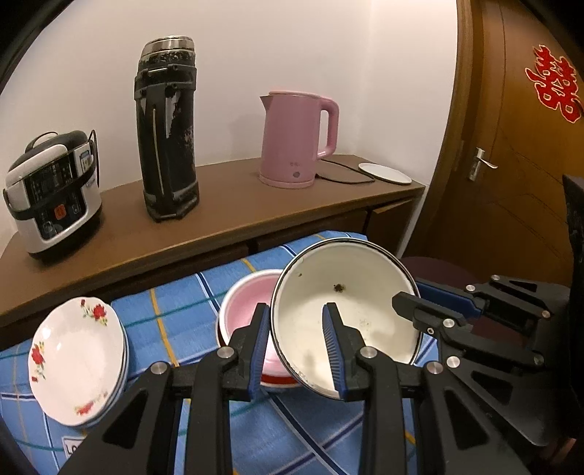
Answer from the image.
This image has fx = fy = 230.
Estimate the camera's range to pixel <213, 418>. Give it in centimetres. 4.7
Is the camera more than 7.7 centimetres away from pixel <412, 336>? yes
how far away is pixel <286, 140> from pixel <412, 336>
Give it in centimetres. 46.0
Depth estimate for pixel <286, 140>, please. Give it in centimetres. 46.1
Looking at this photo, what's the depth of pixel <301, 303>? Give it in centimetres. 16.8
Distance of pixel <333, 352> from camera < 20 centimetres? yes
